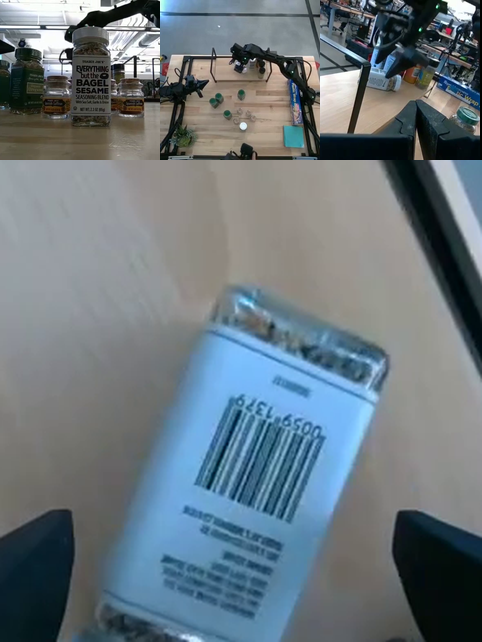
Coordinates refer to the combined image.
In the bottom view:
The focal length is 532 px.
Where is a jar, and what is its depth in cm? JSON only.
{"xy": [229, 500], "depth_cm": 11.1}
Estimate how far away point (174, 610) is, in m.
0.111
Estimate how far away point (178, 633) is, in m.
0.111
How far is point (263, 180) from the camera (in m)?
0.154
